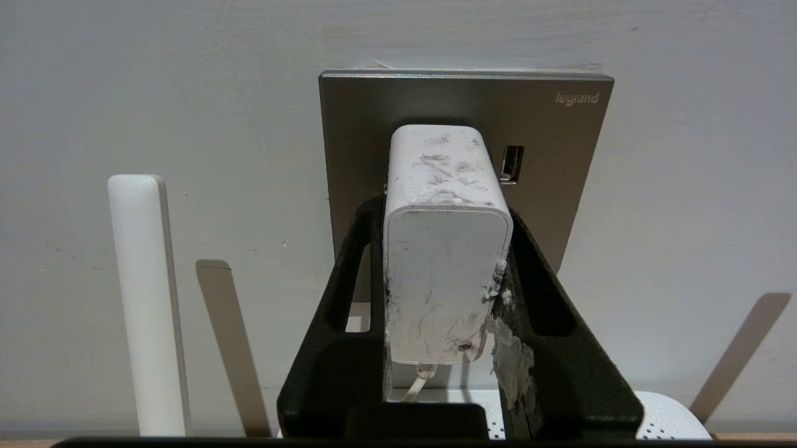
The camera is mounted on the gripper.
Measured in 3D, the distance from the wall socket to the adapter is 0.053 meters.
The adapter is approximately 0.030 meters in width.
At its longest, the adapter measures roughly 0.072 meters.
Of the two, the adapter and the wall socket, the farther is the wall socket.
